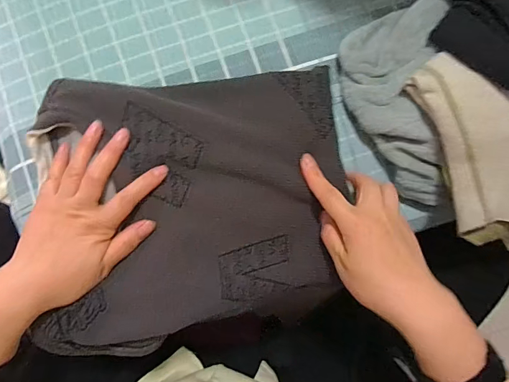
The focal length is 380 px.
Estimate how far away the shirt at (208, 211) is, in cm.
37.2
